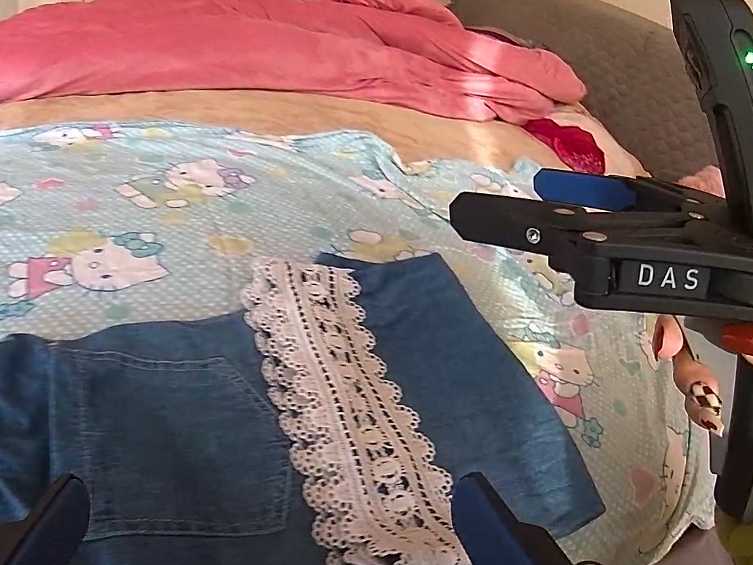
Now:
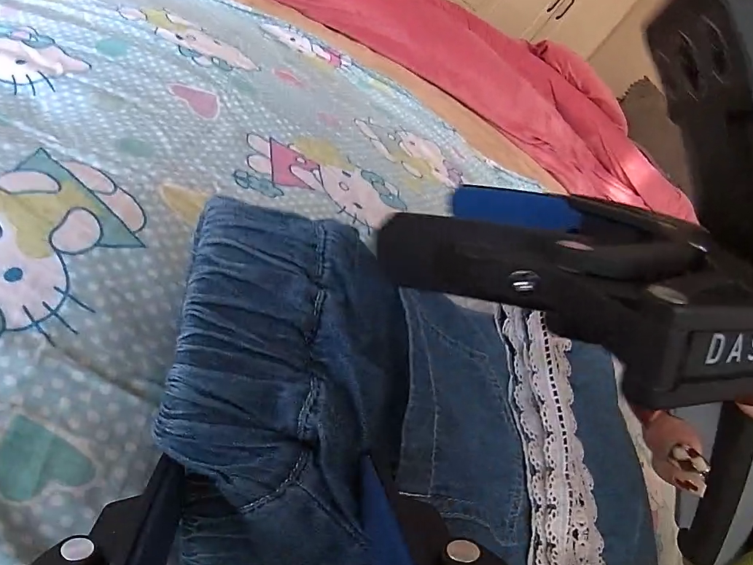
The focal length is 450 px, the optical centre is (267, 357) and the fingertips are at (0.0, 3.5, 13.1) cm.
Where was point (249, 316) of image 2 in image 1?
out of view
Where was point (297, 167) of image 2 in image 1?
[50, 272]
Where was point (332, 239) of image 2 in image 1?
out of view
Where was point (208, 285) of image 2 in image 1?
out of view
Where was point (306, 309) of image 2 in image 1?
out of view
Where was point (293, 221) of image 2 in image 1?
out of view
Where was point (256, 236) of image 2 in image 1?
out of view
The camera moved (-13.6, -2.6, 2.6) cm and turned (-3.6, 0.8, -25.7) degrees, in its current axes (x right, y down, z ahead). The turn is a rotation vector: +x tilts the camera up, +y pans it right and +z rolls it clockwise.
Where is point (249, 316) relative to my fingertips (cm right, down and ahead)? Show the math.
Match in image 1: out of view, so can't triangulate
Depth ≈ 11.3 cm
Right of the camera = (x - centre x) · depth / focal length = (249 - 267) · 11.3 / 450 = -0.5 cm
Down from the camera = (y - centre y) · depth / focal length = (316 - 357) · 11.3 / 450 = -1.0 cm
Offset = (right, down, depth) - fingertips = (-0.5, -1.0, 11.3) - (0.0, 3.5, 13.1) = (-0.5, -4.5, -1.8) cm
Would the fingertips close on that exact spot? no
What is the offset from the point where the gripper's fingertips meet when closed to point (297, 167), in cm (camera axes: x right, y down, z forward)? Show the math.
Match in image 1: (50, 272)
Lens distortion: too large to triangulate
Depth ≈ 26.5 cm
Right of the camera ≈ 1.8 cm
Down from the camera ≈ -12.0 cm
Offset = (right, down, depth) - fingertips = (1.8, -12.0, 26.5) - (0.0, 3.5, 13.1) = (1.8, -15.5, 13.4) cm
Would the fingertips close on that exact spot? no
